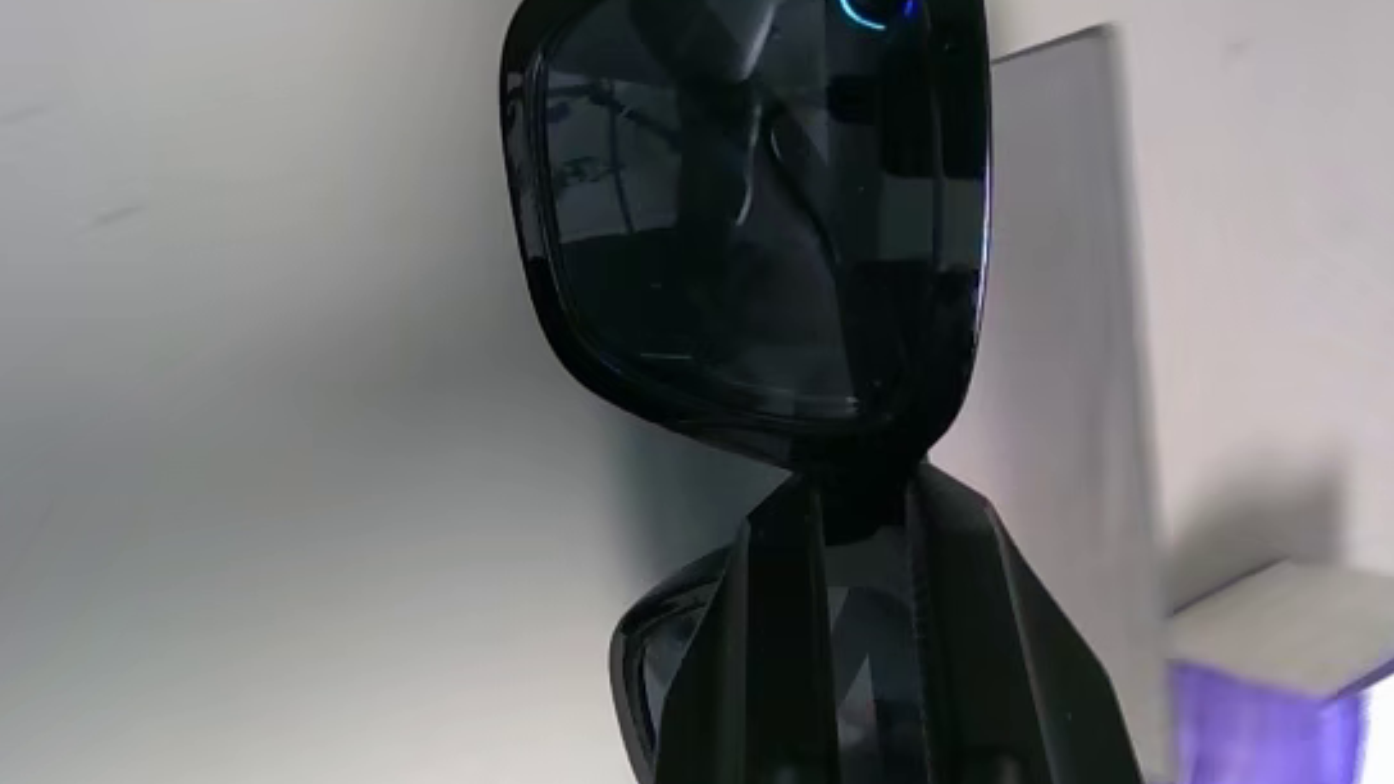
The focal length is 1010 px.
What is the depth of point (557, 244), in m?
0.128
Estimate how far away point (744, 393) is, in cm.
12.9
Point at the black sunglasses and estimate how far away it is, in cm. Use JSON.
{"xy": [752, 170], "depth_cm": 12.0}
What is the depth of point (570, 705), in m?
0.189
